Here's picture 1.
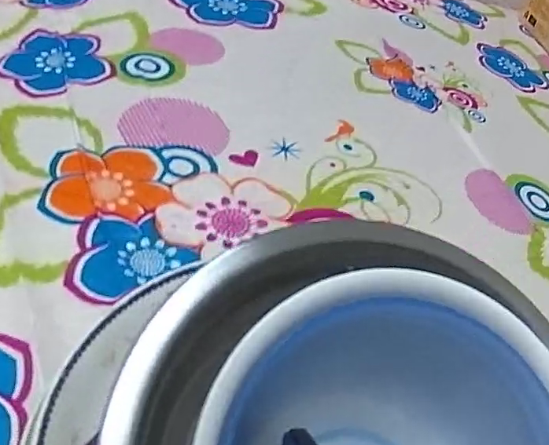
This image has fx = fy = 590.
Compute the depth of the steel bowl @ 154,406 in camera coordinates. 11.6 cm
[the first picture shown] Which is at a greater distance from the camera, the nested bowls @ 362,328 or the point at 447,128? the point at 447,128
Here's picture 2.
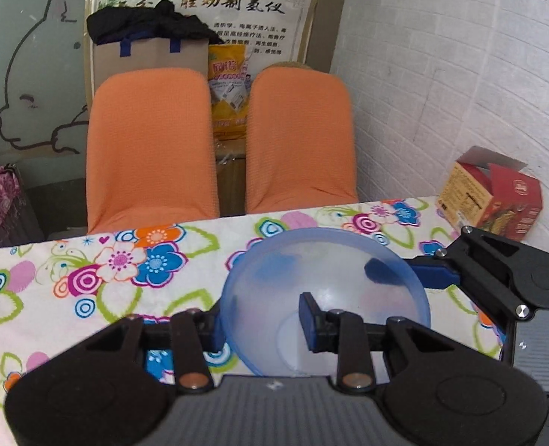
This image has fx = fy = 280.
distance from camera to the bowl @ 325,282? 15.5 cm
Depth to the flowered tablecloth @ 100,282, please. 28.0 cm
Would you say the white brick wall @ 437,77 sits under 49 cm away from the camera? no
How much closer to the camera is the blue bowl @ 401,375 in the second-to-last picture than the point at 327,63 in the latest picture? 99.9 cm
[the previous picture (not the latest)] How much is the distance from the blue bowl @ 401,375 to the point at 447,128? 28.9 cm
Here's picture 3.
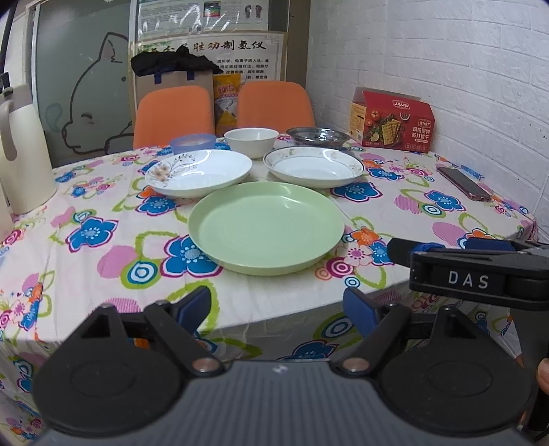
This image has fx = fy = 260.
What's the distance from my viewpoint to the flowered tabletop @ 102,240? 27.0 cm
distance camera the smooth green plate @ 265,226 31.1 cm
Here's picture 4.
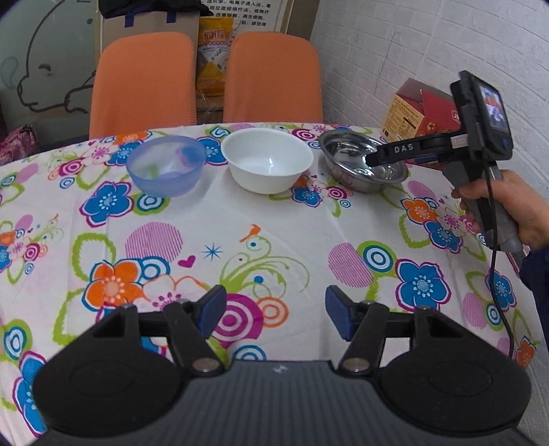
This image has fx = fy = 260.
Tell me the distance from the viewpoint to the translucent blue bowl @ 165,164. 31.5 cm
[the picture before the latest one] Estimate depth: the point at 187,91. 92.2 cm
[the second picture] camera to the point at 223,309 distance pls 11.4 cm
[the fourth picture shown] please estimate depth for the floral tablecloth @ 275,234 28.0 cm
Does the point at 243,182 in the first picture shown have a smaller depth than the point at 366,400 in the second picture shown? no
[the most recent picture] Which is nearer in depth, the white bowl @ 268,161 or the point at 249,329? the point at 249,329
